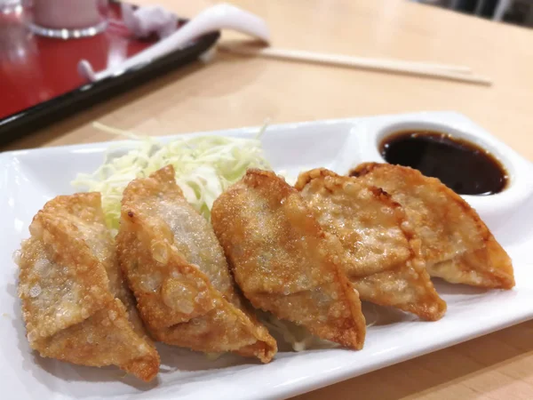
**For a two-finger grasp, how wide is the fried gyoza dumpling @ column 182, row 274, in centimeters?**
Approx. 3 cm

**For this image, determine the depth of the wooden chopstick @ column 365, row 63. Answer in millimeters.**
Approx. 481 mm

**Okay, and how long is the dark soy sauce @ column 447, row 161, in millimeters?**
Approx. 63 mm

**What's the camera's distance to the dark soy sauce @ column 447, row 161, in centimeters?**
Approx. 34 cm

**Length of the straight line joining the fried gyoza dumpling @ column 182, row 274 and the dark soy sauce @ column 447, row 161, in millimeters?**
Approx. 162 mm

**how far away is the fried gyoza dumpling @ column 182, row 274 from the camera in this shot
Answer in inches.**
Approx. 9 in

